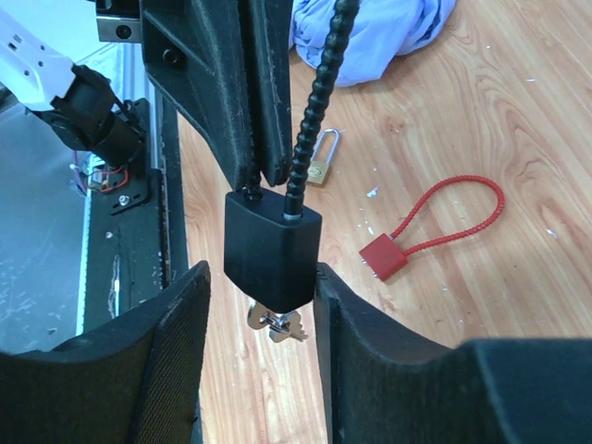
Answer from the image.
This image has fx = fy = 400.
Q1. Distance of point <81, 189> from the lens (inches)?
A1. 23.4

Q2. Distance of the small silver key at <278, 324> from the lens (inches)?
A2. 5.8

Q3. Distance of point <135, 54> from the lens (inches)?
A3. 27.6

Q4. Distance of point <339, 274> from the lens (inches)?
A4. 15.5

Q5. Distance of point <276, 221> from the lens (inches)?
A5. 4.6

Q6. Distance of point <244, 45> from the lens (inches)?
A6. 4.8

